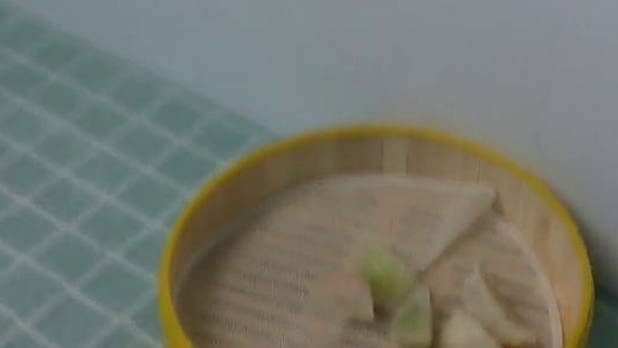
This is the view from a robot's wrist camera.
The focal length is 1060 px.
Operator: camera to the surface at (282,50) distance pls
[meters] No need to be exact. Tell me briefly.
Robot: The surface at (282,50) has a depth from the camera of 0.79 m.
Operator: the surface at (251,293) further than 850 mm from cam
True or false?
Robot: false
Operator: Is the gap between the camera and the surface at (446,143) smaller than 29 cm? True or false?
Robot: false
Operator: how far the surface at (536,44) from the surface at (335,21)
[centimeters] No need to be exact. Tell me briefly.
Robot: Going straight from the surface at (536,44) to the surface at (335,21) covers 16 cm.
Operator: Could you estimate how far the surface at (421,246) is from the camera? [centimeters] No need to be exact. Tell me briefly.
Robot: From where the picture was taken, the surface at (421,246) is about 70 cm away.
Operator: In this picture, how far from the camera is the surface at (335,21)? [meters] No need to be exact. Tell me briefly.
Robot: The camera sees the surface at (335,21) at a depth of 0.74 m.
